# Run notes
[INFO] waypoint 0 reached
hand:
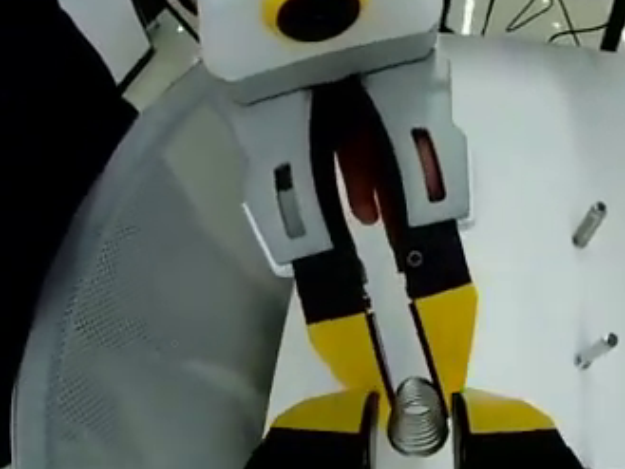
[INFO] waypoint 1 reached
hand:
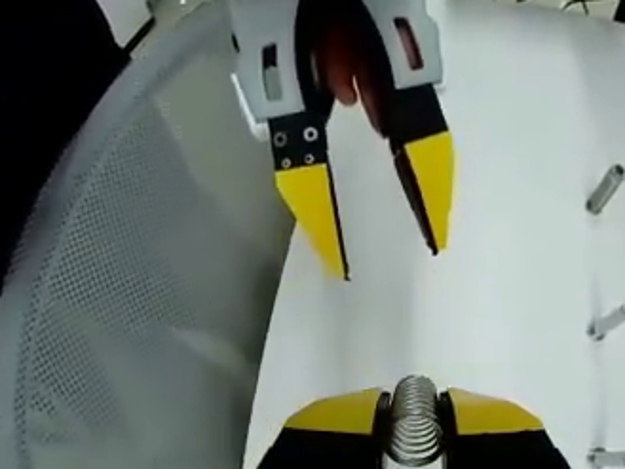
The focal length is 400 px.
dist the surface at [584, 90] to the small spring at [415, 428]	43.5 cm
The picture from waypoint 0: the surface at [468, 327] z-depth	12.2 cm
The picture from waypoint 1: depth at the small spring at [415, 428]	10.0 cm
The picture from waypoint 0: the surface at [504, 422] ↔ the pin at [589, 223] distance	28.0 cm
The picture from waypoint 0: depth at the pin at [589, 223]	28.0 cm
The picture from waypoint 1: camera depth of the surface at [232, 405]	40.4 cm
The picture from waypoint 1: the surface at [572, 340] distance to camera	24.6 cm
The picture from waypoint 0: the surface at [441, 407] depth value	12.5 cm
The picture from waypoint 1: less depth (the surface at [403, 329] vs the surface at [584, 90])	the surface at [403, 329]
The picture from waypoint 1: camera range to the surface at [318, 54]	17.7 cm
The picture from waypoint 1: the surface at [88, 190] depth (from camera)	24.4 cm
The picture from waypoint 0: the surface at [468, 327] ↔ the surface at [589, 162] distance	35.8 cm
